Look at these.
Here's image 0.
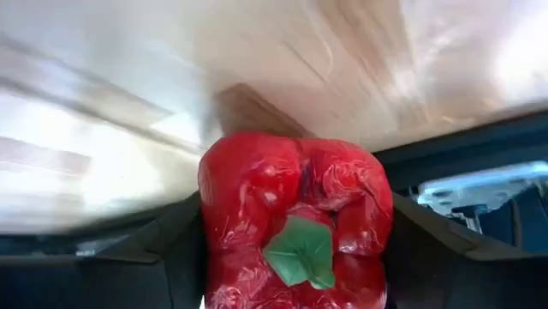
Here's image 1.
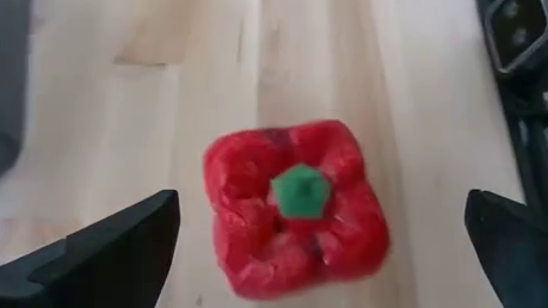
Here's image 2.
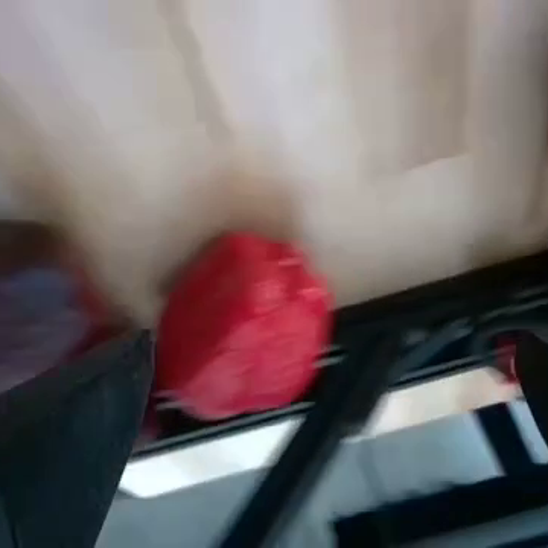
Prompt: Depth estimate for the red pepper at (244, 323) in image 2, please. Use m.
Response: About 0.201 meters.

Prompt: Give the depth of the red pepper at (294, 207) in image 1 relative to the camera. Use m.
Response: About 0.136 meters.

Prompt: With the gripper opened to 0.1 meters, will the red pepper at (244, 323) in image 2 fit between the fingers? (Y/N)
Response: Y.

